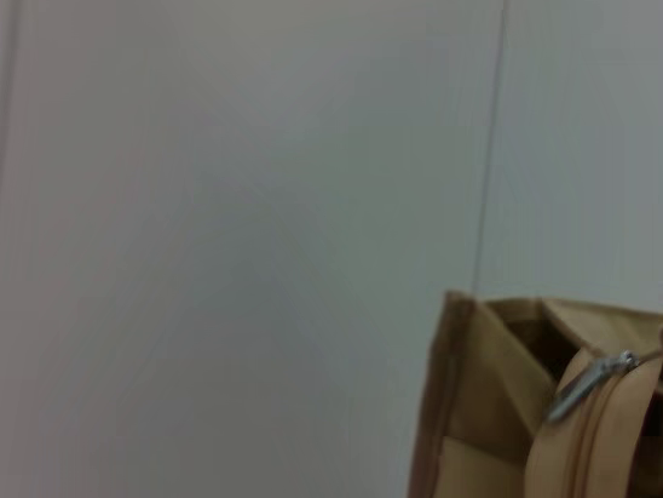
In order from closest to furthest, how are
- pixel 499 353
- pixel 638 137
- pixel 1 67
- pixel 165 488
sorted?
pixel 499 353
pixel 1 67
pixel 165 488
pixel 638 137

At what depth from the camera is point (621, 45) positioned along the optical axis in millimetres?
766

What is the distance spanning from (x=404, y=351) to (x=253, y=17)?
28.1 centimetres

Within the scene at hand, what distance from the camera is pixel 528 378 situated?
271 millimetres

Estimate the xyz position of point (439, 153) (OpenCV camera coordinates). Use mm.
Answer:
(88, -77, 597)

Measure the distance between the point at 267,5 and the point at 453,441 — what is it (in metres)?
0.323

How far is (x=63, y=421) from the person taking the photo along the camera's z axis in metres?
0.429

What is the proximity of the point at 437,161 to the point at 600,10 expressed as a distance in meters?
0.279

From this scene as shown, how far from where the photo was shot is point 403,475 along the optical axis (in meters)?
0.605

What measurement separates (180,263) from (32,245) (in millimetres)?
88

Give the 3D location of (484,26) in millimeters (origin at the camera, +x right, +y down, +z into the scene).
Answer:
(127, -185, 619)

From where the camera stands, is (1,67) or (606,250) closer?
(1,67)

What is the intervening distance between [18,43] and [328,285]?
253 mm

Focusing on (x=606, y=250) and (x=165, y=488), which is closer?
(x=165, y=488)

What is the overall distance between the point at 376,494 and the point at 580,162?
15.02 inches

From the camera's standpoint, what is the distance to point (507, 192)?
661mm

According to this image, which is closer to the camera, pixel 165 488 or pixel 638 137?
pixel 165 488

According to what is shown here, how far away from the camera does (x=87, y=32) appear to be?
16.36 inches

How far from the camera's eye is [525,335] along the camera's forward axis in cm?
28.8

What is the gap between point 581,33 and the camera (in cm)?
71.5

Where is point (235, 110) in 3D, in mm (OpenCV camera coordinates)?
(-61, -88, 474)

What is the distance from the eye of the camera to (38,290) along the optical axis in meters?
0.415

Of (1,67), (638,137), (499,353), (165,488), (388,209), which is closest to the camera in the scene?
(499,353)
